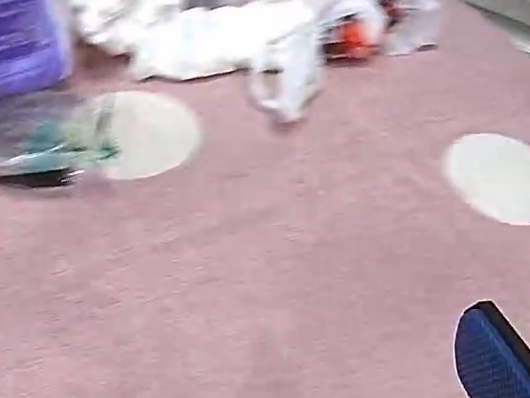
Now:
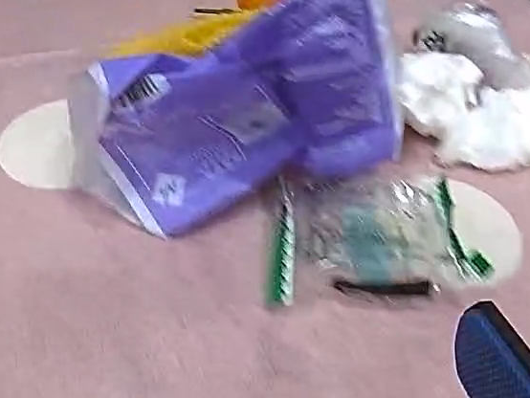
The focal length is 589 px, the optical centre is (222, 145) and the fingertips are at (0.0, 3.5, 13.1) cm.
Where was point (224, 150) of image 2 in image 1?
out of view
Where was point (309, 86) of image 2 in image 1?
out of view
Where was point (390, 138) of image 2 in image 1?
[56, 57]
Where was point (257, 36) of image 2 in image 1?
out of view
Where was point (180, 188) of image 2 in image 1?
out of view
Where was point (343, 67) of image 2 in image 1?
out of view
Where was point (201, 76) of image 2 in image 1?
out of view
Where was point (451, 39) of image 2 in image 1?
out of view
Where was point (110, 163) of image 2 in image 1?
out of view
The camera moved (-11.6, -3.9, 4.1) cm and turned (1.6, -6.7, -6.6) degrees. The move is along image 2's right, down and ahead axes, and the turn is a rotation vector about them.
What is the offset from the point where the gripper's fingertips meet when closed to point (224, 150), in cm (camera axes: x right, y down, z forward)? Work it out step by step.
Same point in image 1: out of view, so can't triangulate
Depth by eye ≈ 23.5 cm
Right of the camera = (x − centre x) × depth ÷ focal length = (224 − 222) × 23.5 ÷ 589 = 0.1 cm
Down from the camera = (y − centre y) × depth ÷ focal length = (150 − 145) × 23.5 ÷ 589 = 0.2 cm
From the fingertips = (right, down, depth) − fingertips = (0.1, 0.2, 23.5) − (0.0, 3.5, 13.1) = (0.1, -3.3, 10.4) cm
Between the fingers? no
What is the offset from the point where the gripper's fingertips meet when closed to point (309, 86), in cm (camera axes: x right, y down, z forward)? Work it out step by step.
Same point in image 1: out of view, so can't triangulate
Depth by eye ≈ 21.7 cm
Right of the camera = (x − centre x) × depth ÷ focal length = (309 − 222) × 21.7 ÷ 589 = 3.2 cm
Down from the camera = (y − centre y) × depth ÷ focal length = (86 − 145) × 21.7 ÷ 589 = -2.2 cm
From the fingertips = (right, down, depth) − fingertips = (3.2, -2.2, 21.7) − (0.0, 3.5, 13.1) = (3.2, -5.7, 8.6) cm
Between the fingers? no
